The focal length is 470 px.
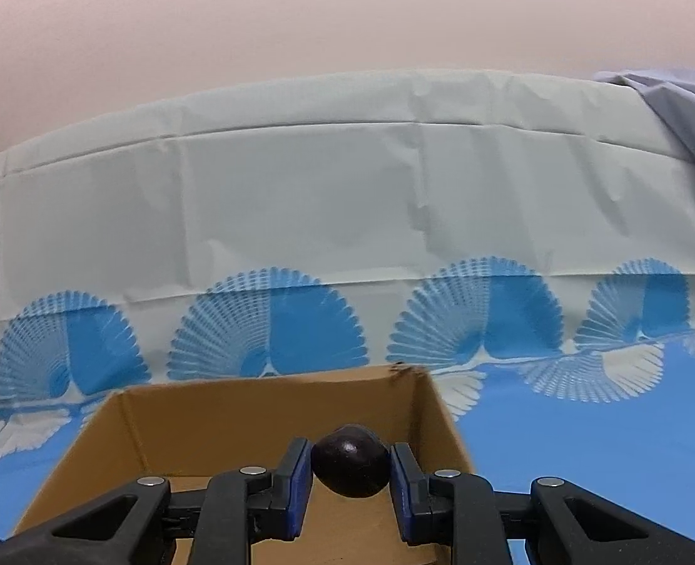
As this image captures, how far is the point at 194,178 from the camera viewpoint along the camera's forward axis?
23.73 inches

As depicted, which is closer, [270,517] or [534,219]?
[270,517]

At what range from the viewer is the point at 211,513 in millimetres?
75

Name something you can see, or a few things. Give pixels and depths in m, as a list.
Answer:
- dark purple fruit (349, 467): 0.122 m

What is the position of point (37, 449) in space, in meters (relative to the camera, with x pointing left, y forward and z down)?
(0.431, 0.510, 0.214)

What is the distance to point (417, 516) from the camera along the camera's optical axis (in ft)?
0.288

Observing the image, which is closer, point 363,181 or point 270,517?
point 270,517

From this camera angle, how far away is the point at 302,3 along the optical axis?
71.2 centimetres

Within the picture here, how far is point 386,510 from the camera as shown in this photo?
354 mm

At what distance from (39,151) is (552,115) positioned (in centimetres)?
78.6

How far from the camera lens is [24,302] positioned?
0.570 m

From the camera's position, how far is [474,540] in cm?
6.7

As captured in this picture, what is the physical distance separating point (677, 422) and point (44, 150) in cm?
94.1

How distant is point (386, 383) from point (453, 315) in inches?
11.02

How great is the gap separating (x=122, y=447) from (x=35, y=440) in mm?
295

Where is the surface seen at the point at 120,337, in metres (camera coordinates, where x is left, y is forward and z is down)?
(0.317, 0.595, 0.070)

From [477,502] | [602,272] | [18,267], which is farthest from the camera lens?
[602,272]

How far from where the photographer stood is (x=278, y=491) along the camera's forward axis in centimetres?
9.6
